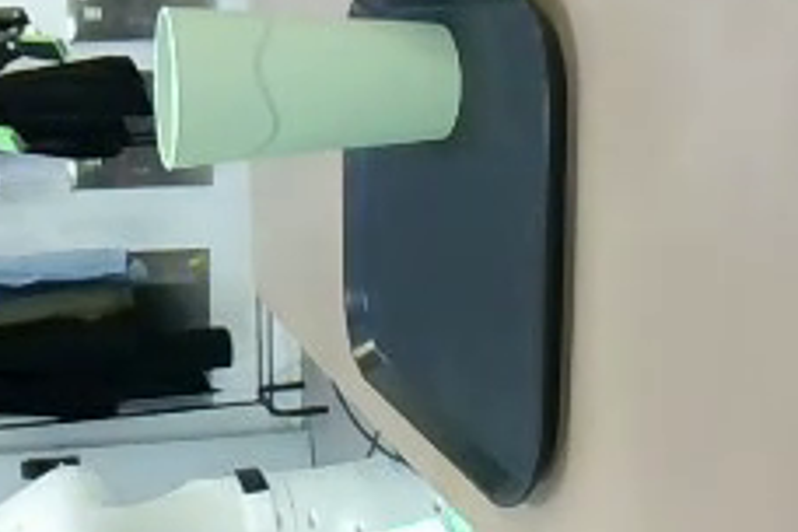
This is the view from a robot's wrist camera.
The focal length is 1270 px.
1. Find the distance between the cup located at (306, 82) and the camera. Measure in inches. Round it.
26 inches.
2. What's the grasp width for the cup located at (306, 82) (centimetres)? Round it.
7 centimetres.
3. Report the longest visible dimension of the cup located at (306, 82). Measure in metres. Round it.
0.17 metres.
